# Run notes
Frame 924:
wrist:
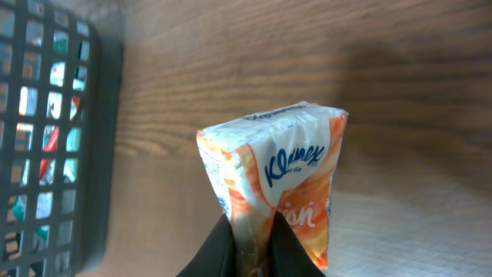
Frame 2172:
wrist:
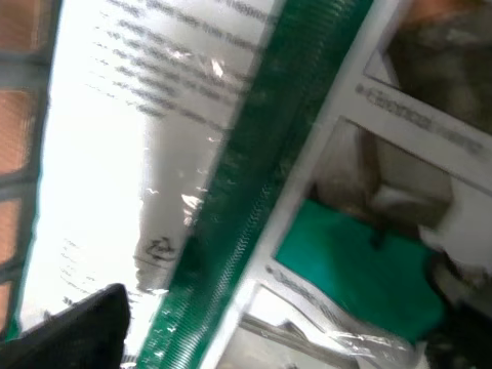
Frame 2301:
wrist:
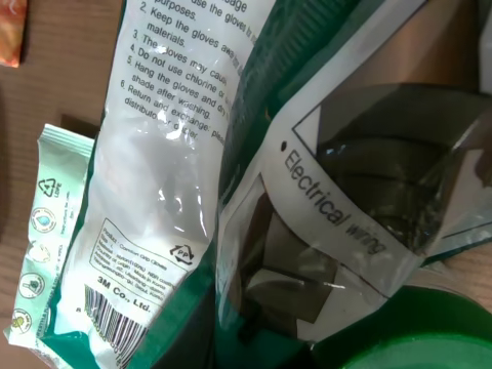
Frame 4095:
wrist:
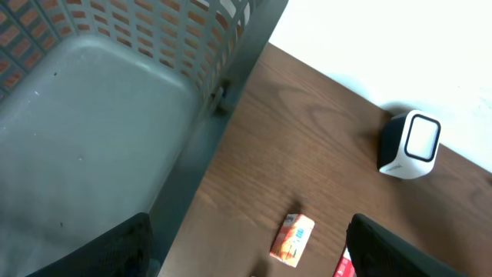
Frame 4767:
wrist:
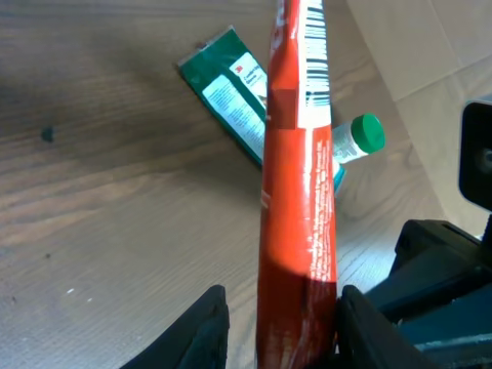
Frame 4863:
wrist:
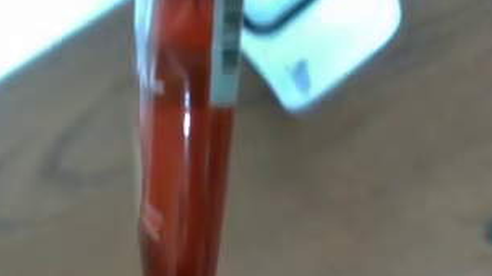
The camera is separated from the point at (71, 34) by 41.6cm.
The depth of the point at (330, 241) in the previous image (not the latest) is 7.3cm.
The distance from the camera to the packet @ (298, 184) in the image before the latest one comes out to 6.6cm.
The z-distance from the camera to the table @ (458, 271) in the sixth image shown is 30.4cm.
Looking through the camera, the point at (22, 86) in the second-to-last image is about 32.3cm away.
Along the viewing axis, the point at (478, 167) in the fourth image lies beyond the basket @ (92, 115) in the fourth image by 27.3cm.
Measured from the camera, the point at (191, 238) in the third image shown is 13.6cm away.
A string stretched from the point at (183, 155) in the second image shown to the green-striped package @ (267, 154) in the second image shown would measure 2.4cm.
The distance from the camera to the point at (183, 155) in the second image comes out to 9.6cm.
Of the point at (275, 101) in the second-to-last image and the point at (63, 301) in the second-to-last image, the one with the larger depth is the point at (63, 301) in the second-to-last image.
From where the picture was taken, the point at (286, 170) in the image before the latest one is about 6.5cm away.
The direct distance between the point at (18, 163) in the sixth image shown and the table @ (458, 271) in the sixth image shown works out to 31.3cm.
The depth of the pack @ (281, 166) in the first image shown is 8.2cm.
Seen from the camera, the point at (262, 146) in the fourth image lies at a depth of 46.4cm.
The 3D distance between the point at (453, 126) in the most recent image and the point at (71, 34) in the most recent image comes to 28.6cm.
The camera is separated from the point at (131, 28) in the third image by 12.5cm.
